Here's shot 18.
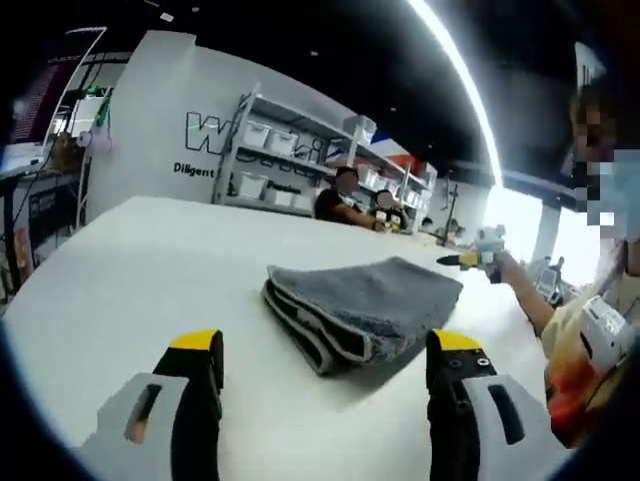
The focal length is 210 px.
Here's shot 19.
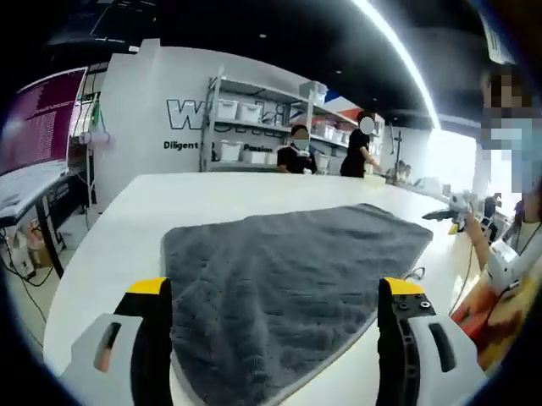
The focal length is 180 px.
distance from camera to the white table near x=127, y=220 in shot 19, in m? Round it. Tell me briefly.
Roughly 0.3 metres.
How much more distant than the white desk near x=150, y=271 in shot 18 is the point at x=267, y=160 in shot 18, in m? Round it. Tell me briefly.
Roughly 2.5 metres farther from the camera.
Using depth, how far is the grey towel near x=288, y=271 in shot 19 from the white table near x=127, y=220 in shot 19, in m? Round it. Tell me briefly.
Approximately 0.4 metres.
